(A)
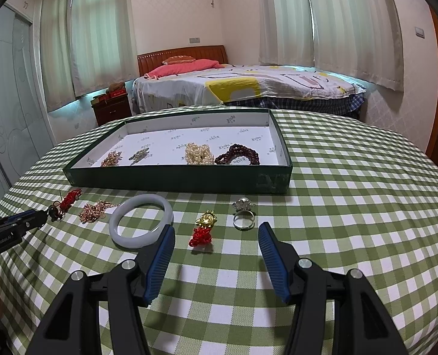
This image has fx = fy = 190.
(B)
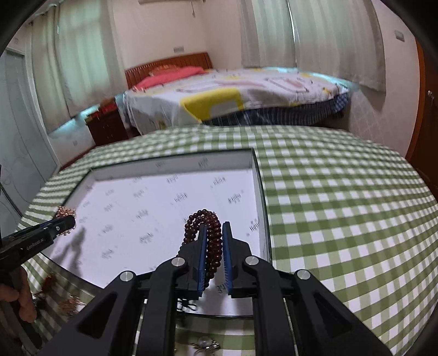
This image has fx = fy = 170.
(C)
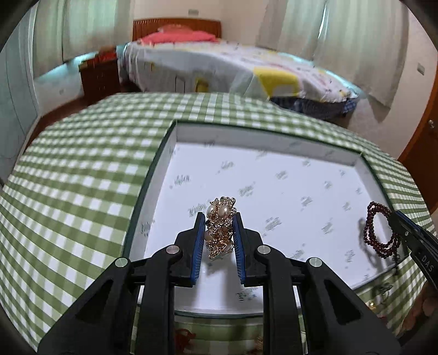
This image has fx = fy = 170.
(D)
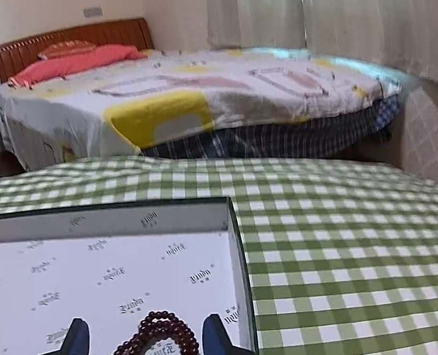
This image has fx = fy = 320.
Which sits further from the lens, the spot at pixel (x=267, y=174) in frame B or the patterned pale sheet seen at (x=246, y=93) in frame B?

The patterned pale sheet seen at (x=246, y=93) in frame B is deeper.

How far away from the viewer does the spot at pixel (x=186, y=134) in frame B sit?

I'd say 0.402 meters.

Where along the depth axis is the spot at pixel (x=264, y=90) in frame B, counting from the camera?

It's about 0.569 meters away.

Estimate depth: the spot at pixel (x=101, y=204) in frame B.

Looks like 0.246 meters.

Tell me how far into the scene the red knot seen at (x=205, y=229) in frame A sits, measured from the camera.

0.150 meters or so.

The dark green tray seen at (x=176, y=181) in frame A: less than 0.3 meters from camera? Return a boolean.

true

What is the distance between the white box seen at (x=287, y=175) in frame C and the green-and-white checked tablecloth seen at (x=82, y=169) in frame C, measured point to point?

The distance is about 0.288 meters.

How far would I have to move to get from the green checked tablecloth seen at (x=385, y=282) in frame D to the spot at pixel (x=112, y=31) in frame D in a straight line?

2.883 meters

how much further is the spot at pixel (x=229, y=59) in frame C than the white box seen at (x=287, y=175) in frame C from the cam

My estimate is 0.236 meters.

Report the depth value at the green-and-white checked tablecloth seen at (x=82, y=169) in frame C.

About 0.182 meters from the camera.

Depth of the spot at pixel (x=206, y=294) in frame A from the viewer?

Approximately 0.112 meters.

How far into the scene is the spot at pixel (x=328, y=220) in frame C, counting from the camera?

Approximately 0.171 meters.

